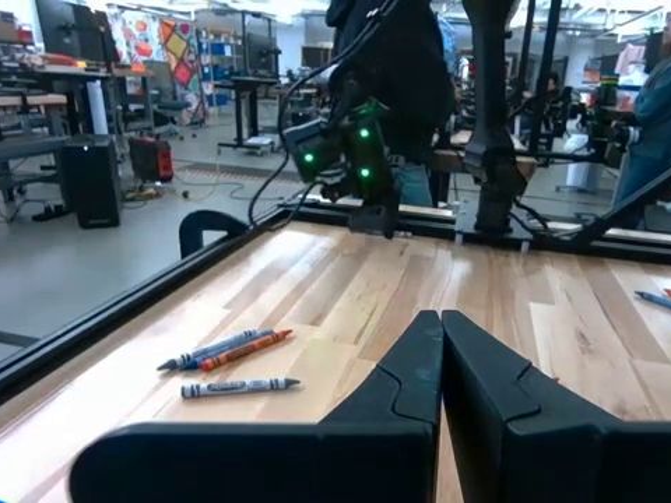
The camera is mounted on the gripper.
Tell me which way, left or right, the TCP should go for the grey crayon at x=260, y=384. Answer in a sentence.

Relative to the end effector, the grey crayon at x=260, y=384 falls on the left.

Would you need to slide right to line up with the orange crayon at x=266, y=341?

Nope.

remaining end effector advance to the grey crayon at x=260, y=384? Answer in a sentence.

The forward distance from the fingertips along the tool axis to the grey crayon at x=260, y=384 is 21.7 cm.

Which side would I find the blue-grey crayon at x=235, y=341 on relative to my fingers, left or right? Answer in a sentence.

Relative to my fingers, the blue-grey crayon at x=235, y=341 is on my left.

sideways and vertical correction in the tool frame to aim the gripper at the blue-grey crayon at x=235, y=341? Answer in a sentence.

To line the gripper up with the blue-grey crayon at x=235, y=341 in its own frame, it should move 16.8 cm left and 16.6 cm down.

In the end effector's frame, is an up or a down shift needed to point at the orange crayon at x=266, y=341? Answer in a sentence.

To aim directly at the orange crayon at x=266, y=341, the end effector must shift, in its own frame, down.

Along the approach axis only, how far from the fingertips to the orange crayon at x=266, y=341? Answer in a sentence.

Along where the gripper points, the separation between its tips and the orange crayon at x=266, y=341 is 28.2 cm.

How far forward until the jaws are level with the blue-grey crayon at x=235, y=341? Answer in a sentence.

The forward distance from the fingertips along the tool axis to the blue-grey crayon at x=235, y=341 is 27.5 cm.

